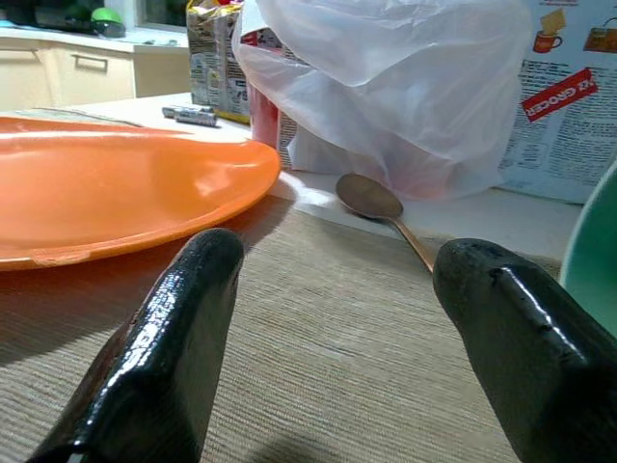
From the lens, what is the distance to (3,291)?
0.136m

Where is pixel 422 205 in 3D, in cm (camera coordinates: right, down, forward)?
(7.6, -1.4, 25.6)

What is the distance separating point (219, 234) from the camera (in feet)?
0.307

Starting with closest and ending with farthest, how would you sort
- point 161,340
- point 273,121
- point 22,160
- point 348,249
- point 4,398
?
point 161,340 → point 4,398 → point 348,249 → point 22,160 → point 273,121

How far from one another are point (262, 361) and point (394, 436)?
0.044m

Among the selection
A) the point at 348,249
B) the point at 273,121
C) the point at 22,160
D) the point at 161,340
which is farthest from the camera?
the point at 273,121

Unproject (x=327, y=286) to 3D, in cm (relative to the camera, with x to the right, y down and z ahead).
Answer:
(0.8, 2.5, 16.1)

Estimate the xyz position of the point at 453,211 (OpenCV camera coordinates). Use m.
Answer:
(0.096, -0.010, 0.253)

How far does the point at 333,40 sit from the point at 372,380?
0.179 m

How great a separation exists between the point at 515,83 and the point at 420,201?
0.088m

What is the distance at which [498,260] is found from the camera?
77 millimetres

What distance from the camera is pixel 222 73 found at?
44.2 centimetres

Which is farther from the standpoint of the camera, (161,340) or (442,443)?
(442,443)

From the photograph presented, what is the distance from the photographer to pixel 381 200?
0.797 ft

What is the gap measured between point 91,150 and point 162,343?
0.264 metres

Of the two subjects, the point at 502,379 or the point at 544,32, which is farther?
the point at 544,32

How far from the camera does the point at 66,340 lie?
120 millimetres

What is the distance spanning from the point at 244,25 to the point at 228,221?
11.7cm

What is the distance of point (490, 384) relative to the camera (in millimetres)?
81

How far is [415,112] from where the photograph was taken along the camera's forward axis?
22.7 cm

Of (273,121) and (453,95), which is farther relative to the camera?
(273,121)

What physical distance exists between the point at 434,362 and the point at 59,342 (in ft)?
0.390

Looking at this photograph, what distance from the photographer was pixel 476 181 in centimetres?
27.0
